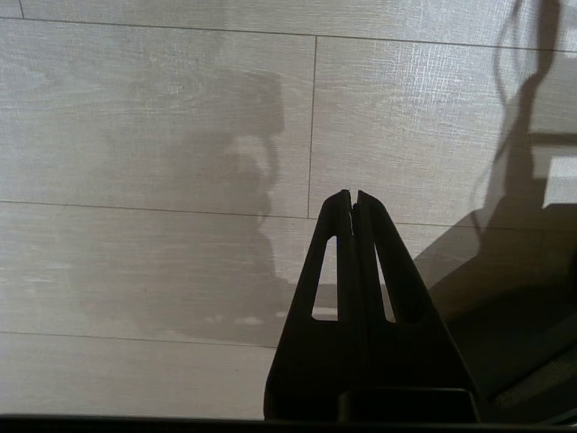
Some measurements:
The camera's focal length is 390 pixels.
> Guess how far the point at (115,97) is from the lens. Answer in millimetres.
The camera is 424mm from the point at (115,97).
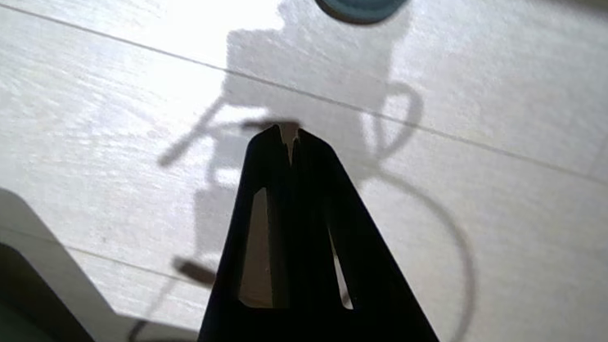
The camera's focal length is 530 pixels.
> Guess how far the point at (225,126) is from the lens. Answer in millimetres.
The camera is 438mm from the point at (225,126).
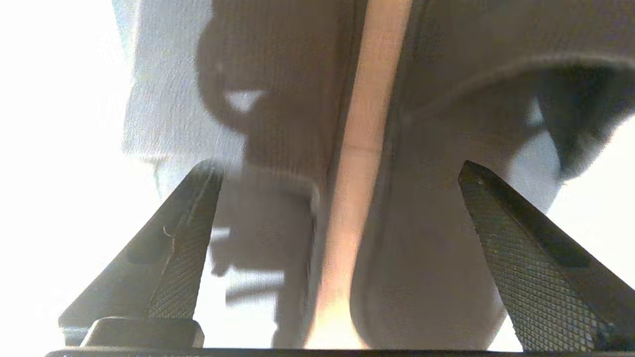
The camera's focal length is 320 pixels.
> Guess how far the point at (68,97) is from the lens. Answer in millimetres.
The camera is 148mm from the point at (68,97).
